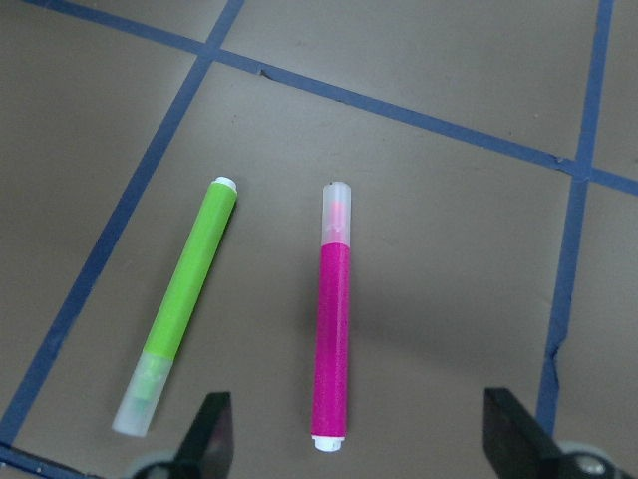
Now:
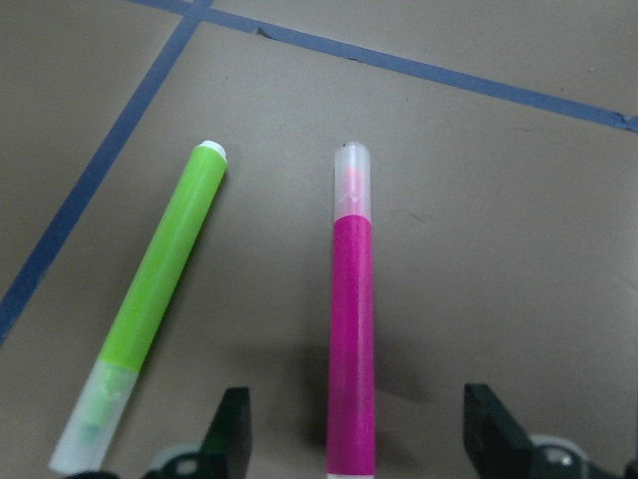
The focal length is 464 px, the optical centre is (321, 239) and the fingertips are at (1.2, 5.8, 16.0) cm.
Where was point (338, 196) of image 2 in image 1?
[325, 225]
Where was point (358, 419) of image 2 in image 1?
[335, 399]
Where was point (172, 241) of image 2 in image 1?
[196, 262]
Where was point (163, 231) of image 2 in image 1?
[189, 253]
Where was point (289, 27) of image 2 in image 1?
[288, 69]
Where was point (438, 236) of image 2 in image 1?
[402, 256]
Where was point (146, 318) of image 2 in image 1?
[177, 321]
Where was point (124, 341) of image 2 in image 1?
[161, 338]
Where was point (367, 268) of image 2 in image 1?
[345, 285]
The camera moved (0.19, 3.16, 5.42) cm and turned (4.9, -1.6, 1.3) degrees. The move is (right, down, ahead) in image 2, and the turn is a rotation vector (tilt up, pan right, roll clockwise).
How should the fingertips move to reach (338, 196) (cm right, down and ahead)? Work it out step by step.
Same point in image 1: (325, 225)
Lens distortion: small
Corrected for the turn = (325, 225) rotated by (-4.9, 1.6, -1.3) degrees = (338, 264)
Parallax in y = 264 - 196 = 68 px
Pixels from centre = 264 - 239 = 25 px
Depth = (focal length × move down - pixels from centre × move ahead) / parallax = (464 × 3.16 - 25 × 5.42) / 68 = (1466.24 - 135.5) / 68 = 1330.74 / 68 = 19.6 cm
Right of the camera = (x - centre x) × depth / focal length = (338 - 321) × 19.6 / 464 = 0.7 cm
Down from the camera = (y - centre y) × depth / focal length = (196 - 239) × 19.6 / 464 = -1.8 cm
From the fingertips = (right, down, depth) - fingertips = (0.7, -1.8, 19.6) - (1.2, 5.8, 16.0) = (-0.5, -7.6, 3.6) cm
Would the fingertips close on that exact spot? no
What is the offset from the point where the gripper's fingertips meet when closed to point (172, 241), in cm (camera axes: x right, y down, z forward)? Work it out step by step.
Same point in image 1: (196, 262)
Lens distortion: small
Corrected for the turn = (196, 262) rotated by (-4.9, 1.6, -1.3) degrees = (210, 304)
Parallax in y = 304 - 241 = 63 px
Pixels from centre = 304 - 239 = 65 px
Depth = (focal length × move down - pixels from centre × move ahead) / parallax = (464 × 3.16 - 65 × 5.42) / 63 = (1466.24 - 352.3) / 63 = 1113.94 / 63 = 17.7 cm
Right of the camera = (x - centre x) × depth / focal length = (172 - 321) × 17.7 / 464 = -5.7 cm
Down from the camera = (y - centre y) × depth / focal length = (241 - 239) × 17.7 / 464 = 0.1 cm
From the fingertips = (right, down, depth) - fingertips = (-5.7, 0.1, 17.7) - (1.2, 5.8, 16.0) = (-6.9, -5.7, 1.7) cm
Would the fingertips close on that exact spot? no
